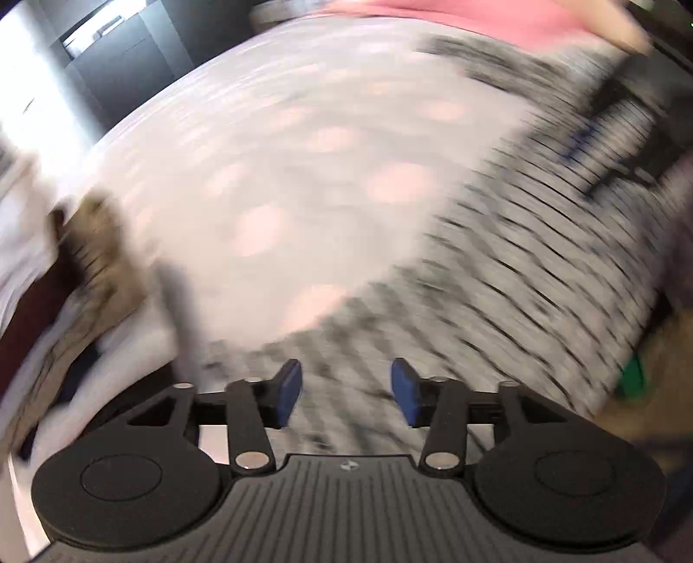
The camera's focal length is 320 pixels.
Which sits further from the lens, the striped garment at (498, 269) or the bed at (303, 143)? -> The bed
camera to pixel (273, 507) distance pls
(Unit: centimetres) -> 4.5 centimetres
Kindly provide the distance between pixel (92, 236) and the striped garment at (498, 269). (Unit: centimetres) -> 35.6 centimetres
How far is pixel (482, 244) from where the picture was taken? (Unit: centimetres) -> 28.8 centimetres
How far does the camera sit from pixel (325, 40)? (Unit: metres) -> 0.812 metres
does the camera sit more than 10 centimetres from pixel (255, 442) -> No
